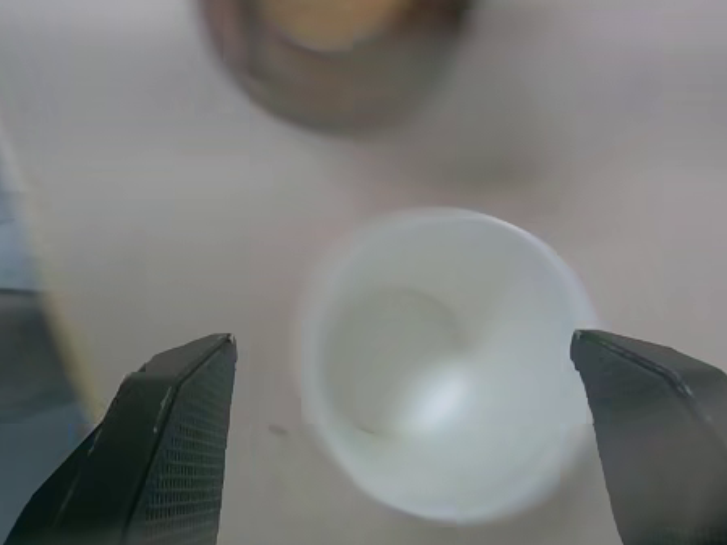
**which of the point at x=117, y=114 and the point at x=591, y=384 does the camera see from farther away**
point at x=117, y=114

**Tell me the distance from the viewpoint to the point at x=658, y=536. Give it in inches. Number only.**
3.0

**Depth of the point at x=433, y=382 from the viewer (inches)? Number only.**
9.1

